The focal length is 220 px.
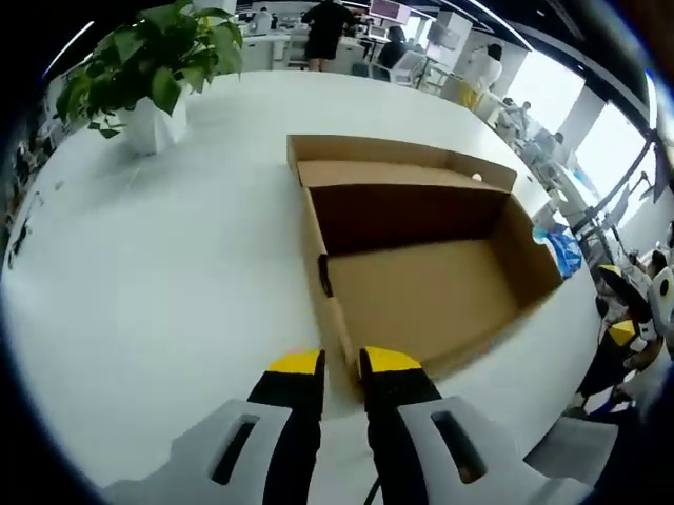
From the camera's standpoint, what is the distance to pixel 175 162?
0.897 feet

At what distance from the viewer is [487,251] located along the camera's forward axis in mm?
293

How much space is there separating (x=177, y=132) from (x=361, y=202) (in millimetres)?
408

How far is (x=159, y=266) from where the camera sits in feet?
0.612

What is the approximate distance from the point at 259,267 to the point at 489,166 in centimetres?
36.0

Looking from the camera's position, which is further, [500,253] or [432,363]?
[500,253]

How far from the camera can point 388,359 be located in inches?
3.71

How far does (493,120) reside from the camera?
296.8 centimetres

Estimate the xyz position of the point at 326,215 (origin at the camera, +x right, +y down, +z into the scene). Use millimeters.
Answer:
(-16, -30, 189)

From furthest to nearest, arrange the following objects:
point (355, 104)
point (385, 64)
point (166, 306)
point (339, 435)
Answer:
point (385, 64) > point (355, 104) > point (166, 306) > point (339, 435)

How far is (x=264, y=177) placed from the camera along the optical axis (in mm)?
286

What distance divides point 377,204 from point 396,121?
41.1cm

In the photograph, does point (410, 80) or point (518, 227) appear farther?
point (410, 80)

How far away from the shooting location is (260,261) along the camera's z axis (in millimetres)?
220

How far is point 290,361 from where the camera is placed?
9.2cm

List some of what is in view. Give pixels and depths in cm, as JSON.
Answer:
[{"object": "brown cardboard shoe box", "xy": [415, 215], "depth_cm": 22.6}]

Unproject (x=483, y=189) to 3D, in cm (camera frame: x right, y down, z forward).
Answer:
(17.4, -7.6, 23.2)

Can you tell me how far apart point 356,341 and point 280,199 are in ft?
0.628
